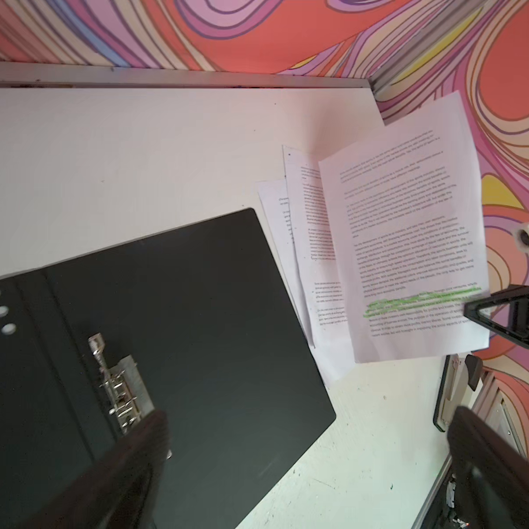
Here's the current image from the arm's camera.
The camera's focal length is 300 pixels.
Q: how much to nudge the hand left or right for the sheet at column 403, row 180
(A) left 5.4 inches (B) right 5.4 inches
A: B
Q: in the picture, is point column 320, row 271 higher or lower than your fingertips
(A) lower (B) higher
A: B
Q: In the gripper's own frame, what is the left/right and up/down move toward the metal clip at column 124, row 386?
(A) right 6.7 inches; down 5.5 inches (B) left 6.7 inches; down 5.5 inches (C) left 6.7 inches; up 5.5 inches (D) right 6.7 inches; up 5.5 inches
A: B
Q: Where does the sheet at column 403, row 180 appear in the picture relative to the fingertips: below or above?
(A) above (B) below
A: A
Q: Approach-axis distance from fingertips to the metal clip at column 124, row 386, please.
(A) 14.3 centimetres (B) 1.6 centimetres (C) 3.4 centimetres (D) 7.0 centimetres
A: A
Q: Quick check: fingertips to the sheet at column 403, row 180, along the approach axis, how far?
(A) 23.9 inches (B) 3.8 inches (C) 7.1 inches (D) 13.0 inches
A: D
